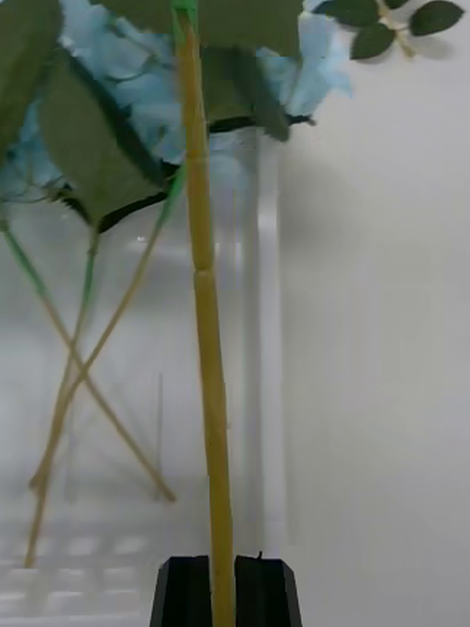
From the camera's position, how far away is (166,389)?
353 millimetres

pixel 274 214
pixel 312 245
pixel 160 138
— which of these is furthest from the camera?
pixel 312 245

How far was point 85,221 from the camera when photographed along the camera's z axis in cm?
36.3

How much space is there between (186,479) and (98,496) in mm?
52

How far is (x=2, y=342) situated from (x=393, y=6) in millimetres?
410

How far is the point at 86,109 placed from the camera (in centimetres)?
27.3

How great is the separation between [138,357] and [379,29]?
33.6 cm

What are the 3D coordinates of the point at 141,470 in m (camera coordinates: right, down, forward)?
(-0.055, 0.092, 0.338)

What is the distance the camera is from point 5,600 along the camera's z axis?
307 millimetres

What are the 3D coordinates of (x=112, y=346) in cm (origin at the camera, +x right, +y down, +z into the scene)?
(-7.5, 2.0, 35.3)

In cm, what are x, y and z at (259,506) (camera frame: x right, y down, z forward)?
(1.4, 10.8, 32.4)

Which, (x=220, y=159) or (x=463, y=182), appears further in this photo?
(x=463, y=182)

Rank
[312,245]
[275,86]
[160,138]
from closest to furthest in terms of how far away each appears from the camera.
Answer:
[275,86], [160,138], [312,245]

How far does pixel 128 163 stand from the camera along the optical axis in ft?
0.952

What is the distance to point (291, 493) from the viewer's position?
0.362 metres

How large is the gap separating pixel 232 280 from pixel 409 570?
0.707 feet

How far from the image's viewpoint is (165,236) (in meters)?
0.376

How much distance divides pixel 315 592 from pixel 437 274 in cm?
23.3

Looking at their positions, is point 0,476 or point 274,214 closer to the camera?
point 0,476

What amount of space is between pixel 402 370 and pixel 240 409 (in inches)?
4.76

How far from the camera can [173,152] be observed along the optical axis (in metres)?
0.334

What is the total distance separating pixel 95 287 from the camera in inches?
14.19

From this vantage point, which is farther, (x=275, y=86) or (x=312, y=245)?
(x=312, y=245)
